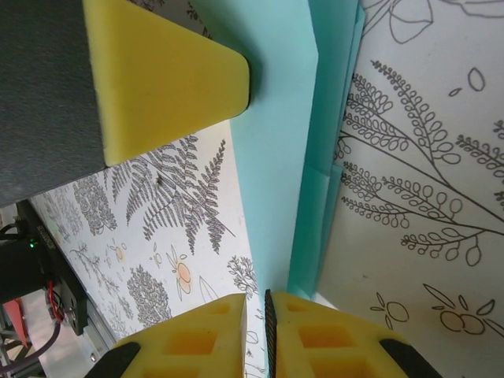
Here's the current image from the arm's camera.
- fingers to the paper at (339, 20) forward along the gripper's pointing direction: 0.012 m
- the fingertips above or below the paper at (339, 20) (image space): below
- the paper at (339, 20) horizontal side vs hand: right
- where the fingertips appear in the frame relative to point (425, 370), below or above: above
